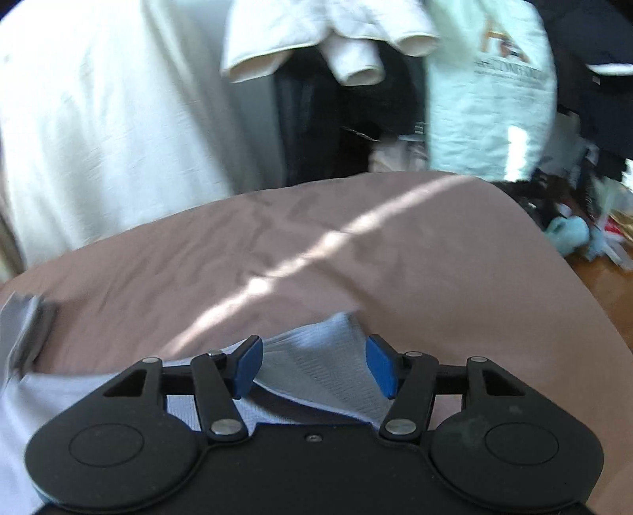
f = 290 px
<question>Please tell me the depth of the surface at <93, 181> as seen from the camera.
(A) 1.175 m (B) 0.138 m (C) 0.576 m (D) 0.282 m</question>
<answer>C</answer>
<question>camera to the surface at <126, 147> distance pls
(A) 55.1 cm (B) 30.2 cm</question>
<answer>A</answer>
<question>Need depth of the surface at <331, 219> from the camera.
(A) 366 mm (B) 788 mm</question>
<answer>A</answer>
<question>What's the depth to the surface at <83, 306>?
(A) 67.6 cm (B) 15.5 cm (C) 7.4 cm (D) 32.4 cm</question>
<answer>D</answer>
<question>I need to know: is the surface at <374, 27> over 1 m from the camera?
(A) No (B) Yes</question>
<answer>A</answer>
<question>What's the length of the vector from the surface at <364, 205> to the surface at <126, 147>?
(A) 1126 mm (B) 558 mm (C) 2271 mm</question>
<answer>B</answer>
